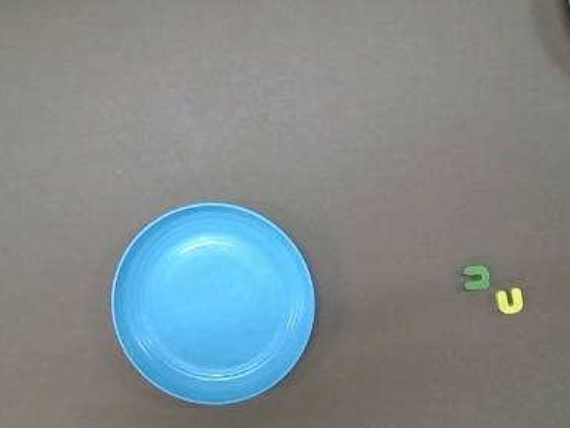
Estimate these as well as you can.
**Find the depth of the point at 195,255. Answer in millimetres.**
584 mm

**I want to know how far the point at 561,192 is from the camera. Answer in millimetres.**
603 mm

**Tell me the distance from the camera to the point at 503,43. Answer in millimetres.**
596 mm

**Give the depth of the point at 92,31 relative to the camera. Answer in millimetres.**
576 mm

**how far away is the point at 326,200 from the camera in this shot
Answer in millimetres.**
592 mm

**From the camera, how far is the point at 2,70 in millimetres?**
573 mm

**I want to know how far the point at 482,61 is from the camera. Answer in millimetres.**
595 mm

